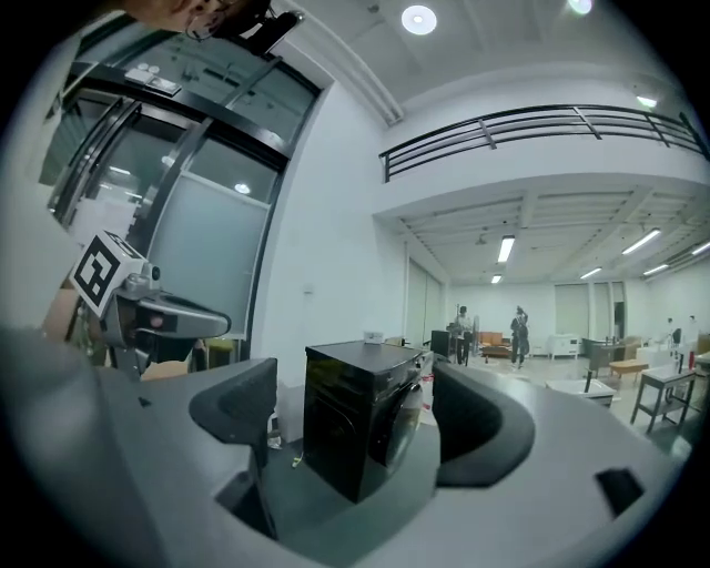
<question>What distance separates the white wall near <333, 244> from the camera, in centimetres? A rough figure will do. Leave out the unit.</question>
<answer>169</answer>
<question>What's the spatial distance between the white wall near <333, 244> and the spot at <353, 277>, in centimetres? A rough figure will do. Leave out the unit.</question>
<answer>45</answer>
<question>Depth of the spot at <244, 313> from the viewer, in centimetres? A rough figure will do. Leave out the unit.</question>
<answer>129</answer>
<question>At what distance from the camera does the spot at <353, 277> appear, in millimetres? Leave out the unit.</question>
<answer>1910</answer>
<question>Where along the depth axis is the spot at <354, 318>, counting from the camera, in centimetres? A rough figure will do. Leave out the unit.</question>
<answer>189</answer>
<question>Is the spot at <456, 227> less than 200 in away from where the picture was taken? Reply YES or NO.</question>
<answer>YES.</answer>
